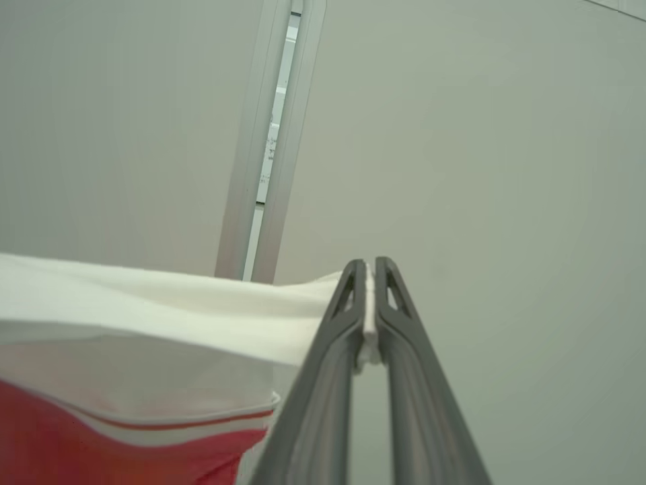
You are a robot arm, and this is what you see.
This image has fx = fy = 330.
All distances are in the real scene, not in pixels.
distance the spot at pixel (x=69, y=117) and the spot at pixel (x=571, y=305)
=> Approximately 76.9 cm.
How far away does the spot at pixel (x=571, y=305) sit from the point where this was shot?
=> Approximately 49.1 cm.
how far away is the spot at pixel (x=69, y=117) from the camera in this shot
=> Approximately 44.7 cm.
